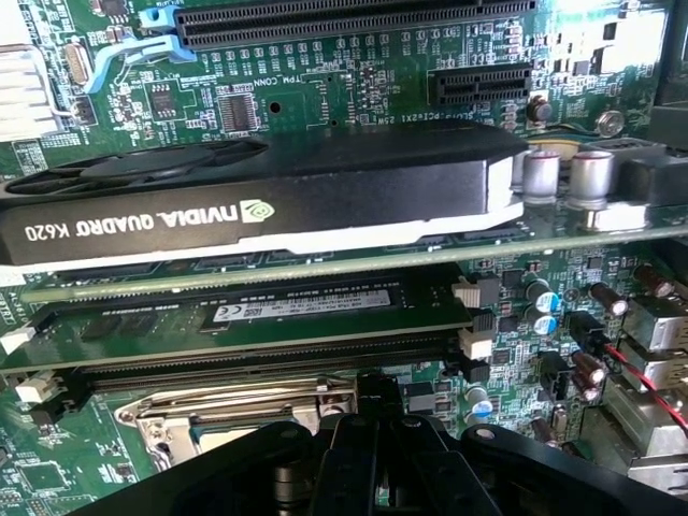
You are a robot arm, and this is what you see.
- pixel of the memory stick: column 306, row 306
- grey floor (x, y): Grey floor not visible
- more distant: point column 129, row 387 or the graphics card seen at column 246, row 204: point column 129, row 387
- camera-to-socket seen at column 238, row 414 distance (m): 0.16
